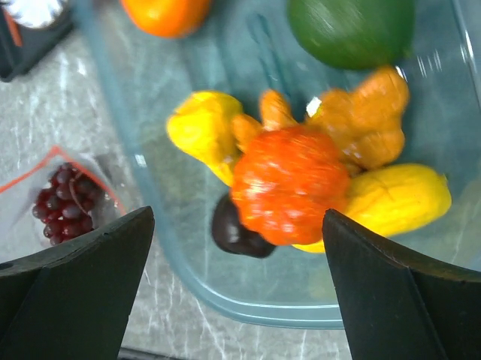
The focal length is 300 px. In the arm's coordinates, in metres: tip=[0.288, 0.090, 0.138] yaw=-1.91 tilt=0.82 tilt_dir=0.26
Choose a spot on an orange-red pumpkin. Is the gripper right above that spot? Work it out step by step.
Orange-red pumpkin: pixel (290, 195)
Going straight down, the gripper lands at: (273, 194)
Error right in the picture: about 0.011 m
Error up in the picture: about 0.002 m
Picture right, in the arm's axes = (cos(yaw), sin(yaw)) = (cos(-1.91), sin(-1.91)) = (-0.333, -0.943)
Picture up, in the arm's axes = (-sin(yaw), cos(yaw)) = (0.943, -0.333)
Move = error right * picture right + error up * picture up = 0.011 * (-0.333, -0.943) + 0.002 * (0.943, -0.333) = (-0.002, -0.011) m
Goal = tip + move = (0.288, 0.090) + (-0.002, -0.011) = (0.286, 0.079) m
Length of the move = sqrt((-0.002)^2 + (-0.011)^2) = 0.011 m
Lined up (within 0.02 m)? 0.011 < 0.02, so yes
